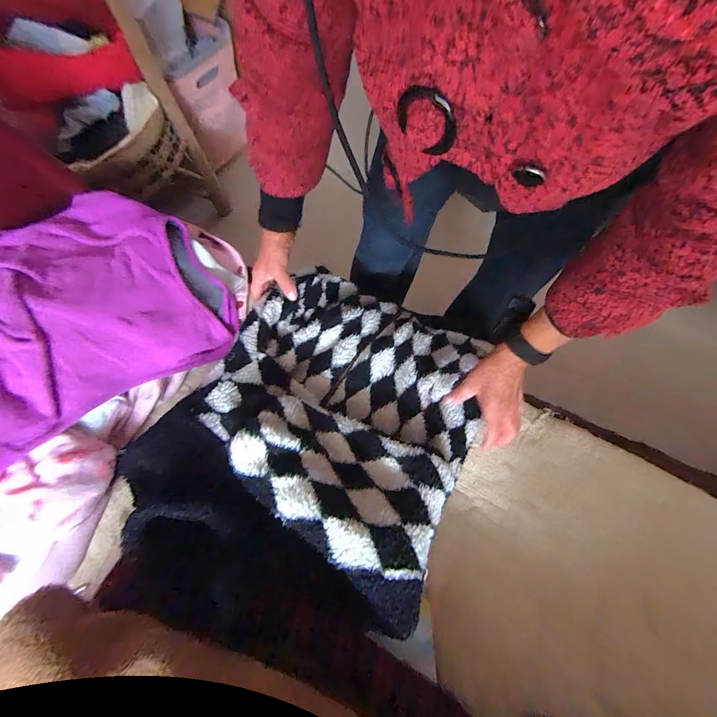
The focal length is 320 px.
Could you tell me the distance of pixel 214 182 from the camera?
119.2cm

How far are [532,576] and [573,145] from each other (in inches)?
20.42

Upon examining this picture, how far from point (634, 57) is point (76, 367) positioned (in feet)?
1.971

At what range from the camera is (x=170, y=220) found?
56.1 cm

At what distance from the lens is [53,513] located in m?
0.390

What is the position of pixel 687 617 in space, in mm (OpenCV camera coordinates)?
(451, 354, 438)

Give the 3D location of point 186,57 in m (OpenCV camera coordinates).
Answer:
(-0.573, -1.000, 1.065)

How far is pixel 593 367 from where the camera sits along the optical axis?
1712mm

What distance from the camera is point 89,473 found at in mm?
418

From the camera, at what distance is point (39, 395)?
1.357 ft

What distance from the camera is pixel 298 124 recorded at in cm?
36.3

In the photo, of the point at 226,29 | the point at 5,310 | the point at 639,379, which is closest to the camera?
the point at 5,310

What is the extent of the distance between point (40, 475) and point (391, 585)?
0.442m

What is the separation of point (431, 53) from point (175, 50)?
52.70 inches

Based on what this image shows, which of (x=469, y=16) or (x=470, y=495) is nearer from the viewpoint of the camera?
(x=469, y=16)

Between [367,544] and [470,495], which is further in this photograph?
[470,495]

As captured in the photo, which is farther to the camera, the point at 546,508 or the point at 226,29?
the point at 226,29

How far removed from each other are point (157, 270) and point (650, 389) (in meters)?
1.924

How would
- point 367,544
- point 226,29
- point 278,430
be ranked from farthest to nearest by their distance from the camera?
point 226,29 > point 278,430 > point 367,544

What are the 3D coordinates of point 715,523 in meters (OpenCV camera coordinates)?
(0.562, 0.260, 0.505)

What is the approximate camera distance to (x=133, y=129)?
2.804 feet

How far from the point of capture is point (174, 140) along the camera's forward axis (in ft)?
3.119

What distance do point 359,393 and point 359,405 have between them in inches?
0.71
